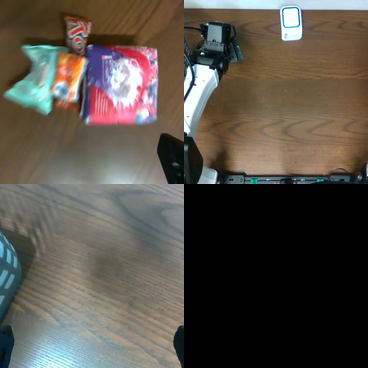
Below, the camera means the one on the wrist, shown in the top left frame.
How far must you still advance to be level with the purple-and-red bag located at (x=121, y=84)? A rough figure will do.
Approximately 7 inches.
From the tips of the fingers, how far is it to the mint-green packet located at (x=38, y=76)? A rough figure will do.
Approximately 8 inches.
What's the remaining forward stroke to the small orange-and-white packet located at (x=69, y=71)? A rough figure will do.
Approximately 7 inches.
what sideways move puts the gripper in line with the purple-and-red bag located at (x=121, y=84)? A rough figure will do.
Right by 3 inches.
